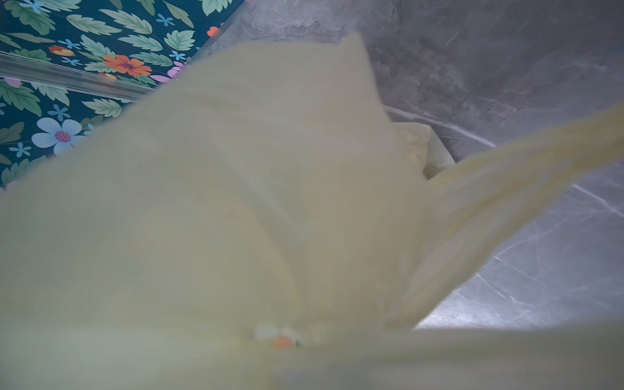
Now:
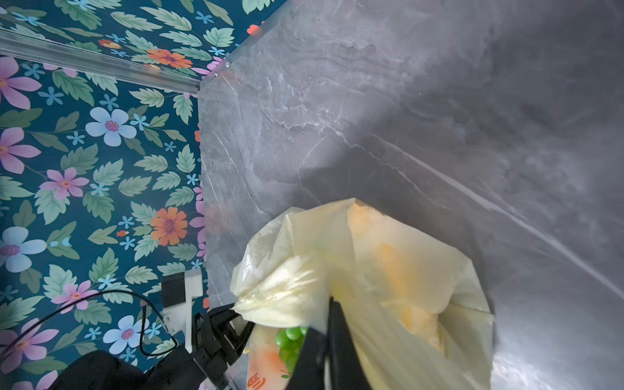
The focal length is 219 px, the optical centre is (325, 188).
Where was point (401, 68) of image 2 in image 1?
[340, 34]
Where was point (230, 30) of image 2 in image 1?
[191, 33]
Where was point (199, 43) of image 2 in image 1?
[159, 47]
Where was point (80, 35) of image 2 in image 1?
[28, 41]
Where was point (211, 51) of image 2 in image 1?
[172, 56]
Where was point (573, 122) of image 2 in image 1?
[450, 43]
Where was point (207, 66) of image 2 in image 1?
[167, 73]
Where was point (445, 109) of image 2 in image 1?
[374, 56]
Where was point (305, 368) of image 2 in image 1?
on the gripper
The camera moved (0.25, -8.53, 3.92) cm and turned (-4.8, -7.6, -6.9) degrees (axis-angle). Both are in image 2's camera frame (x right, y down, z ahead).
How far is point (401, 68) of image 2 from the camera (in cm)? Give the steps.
In image 1: (340, 34)
Lens distortion: small, but non-square pixels can throw off triangulation
Estimated depth ≈ 20.2 cm
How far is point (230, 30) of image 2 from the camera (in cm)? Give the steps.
In image 1: (191, 33)
Lens distortion: small, but non-square pixels can throw off triangulation
Estimated depth ≈ 41.0 cm
